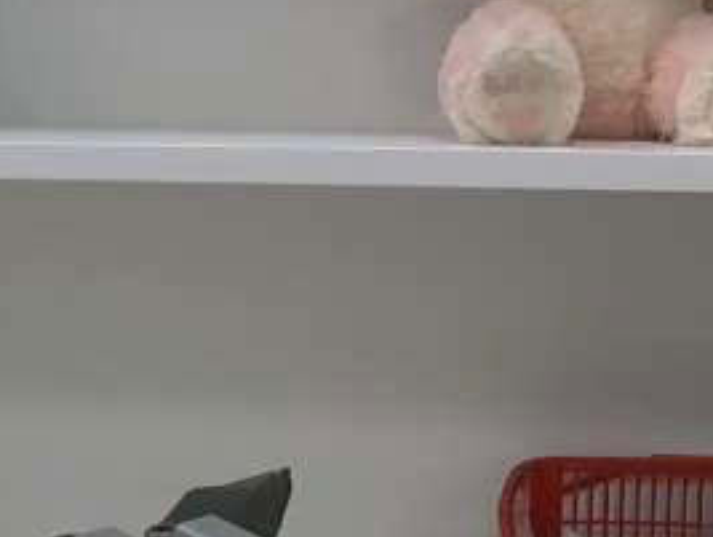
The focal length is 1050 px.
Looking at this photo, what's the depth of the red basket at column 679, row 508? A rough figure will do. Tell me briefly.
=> The distance from the camera to the red basket at column 679, row 508 is 28 in.
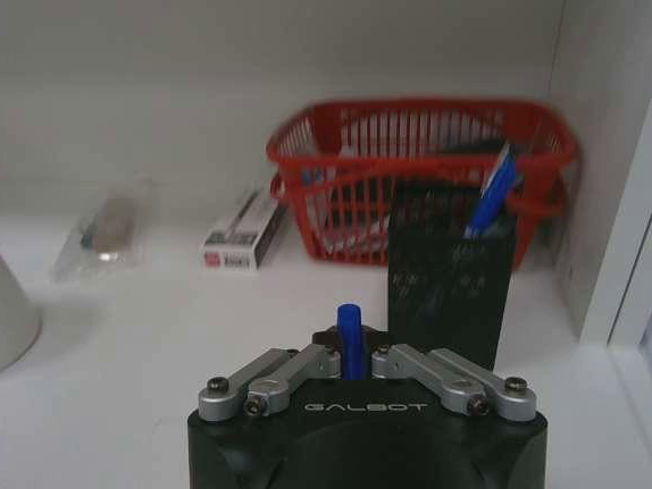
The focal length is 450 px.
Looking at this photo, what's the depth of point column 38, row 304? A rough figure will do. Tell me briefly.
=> The distance from the camera to point column 38, row 304 is 16 in.
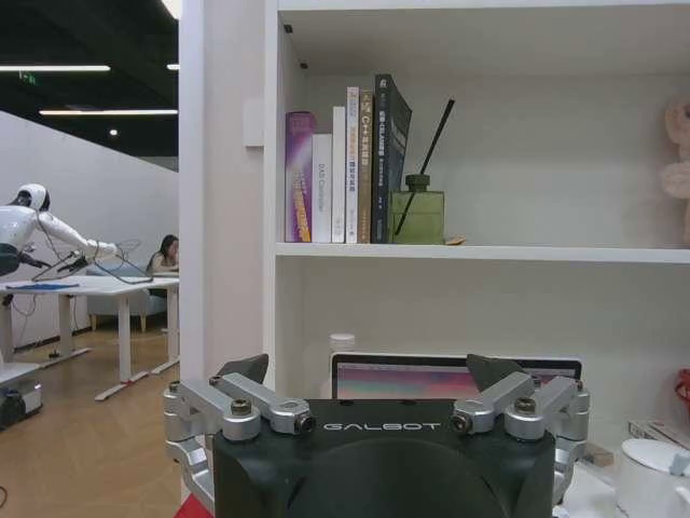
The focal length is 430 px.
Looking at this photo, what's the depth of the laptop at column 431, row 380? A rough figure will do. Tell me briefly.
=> The distance from the camera to the laptop at column 431, row 380 is 20 in.
